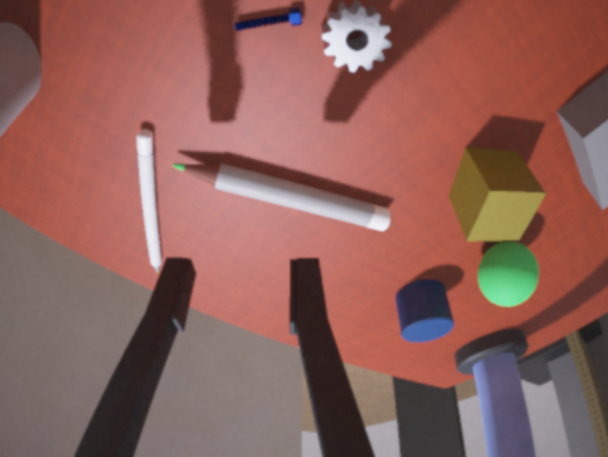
### Checking: how far is the marker seen at (290, 194) from my camera right now? Measure in centimeters. Round it. Answer in JSON.
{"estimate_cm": 16}

### How far does the camera sit from the gear seen at (360, 45)? Measure in centimeters. Round it. Answer in JSON.
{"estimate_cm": 11}

### What's the range from the camera to the ball seen at (508, 273)? Measure in centimeters. Round it. Answer in JSON.
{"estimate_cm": 18}

### Work out how far the pen seen at (149, 194) is from the camera's viewpoint. Measure in centimeters. Round it. Answer in JSON.
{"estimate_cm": 17}

### In this picture, how far from the camera is the cube seen at (494, 194)? Measure in centimeters. Round it. Answer in JSON.
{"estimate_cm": 13}

